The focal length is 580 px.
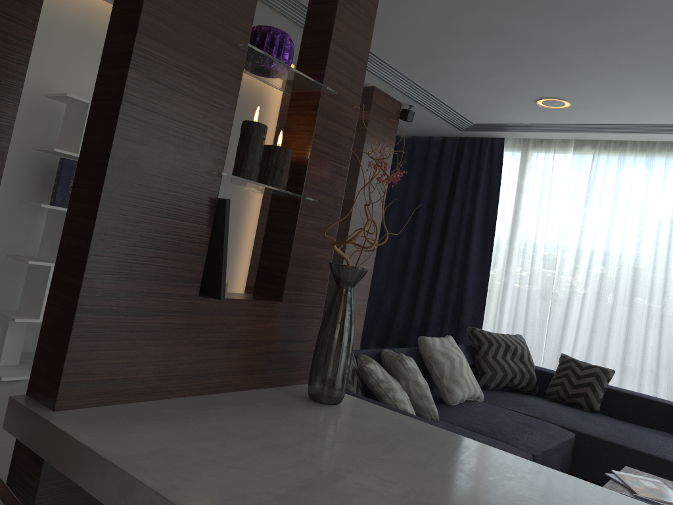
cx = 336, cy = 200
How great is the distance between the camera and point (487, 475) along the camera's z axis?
111 cm

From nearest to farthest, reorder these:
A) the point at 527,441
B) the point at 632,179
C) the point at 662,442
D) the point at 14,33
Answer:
the point at 14,33 → the point at 527,441 → the point at 662,442 → the point at 632,179

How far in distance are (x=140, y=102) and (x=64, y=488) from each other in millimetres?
725

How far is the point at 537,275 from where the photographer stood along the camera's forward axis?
547 cm

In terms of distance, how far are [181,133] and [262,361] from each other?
610 mm

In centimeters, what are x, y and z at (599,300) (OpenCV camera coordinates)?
(229, 87, 506)

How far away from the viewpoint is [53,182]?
3966mm

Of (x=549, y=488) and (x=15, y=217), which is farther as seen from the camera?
(x=15, y=217)

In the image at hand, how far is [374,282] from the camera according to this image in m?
6.39

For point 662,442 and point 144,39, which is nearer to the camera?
point 144,39

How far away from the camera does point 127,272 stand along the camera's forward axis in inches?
44.3

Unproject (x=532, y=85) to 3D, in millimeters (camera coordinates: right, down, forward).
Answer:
(1395, -824, 4143)

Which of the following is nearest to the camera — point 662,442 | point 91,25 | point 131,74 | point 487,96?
point 131,74

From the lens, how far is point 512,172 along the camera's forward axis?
5785 mm

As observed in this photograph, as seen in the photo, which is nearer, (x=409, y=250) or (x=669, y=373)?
(x=669, y=373)

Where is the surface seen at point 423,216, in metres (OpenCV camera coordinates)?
(0.93, 0.17, 6.17)

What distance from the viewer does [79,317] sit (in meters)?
1.06

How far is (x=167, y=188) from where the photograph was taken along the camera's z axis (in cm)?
118

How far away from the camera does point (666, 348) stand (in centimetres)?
474

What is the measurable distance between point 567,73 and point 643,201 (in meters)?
1.84

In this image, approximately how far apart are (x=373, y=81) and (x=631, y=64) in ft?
6.32

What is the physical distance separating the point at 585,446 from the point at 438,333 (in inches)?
92.1

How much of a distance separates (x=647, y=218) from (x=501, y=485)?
15.0ft
